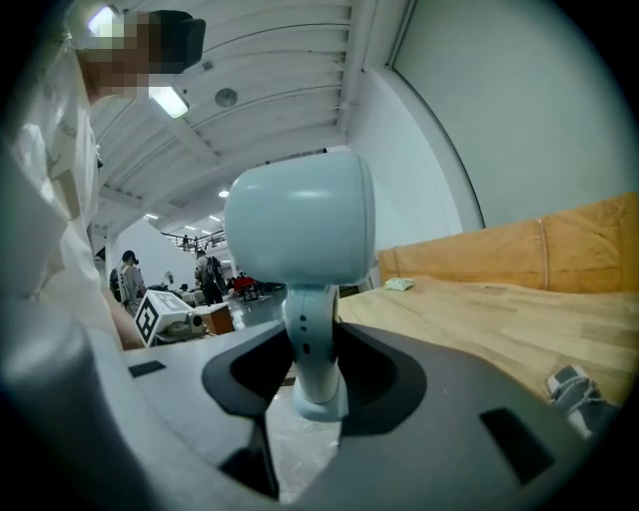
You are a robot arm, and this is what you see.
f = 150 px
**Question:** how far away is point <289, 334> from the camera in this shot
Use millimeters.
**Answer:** 80 millimeters

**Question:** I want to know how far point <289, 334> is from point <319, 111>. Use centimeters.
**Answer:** 245.3 centimeters

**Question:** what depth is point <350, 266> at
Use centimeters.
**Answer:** 6.4 centimeters

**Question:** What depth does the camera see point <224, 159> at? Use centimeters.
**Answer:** 184.4 centimeters

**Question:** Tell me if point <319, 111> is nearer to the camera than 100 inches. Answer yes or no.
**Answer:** Yes

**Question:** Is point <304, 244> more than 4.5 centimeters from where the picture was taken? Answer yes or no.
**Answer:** Yes

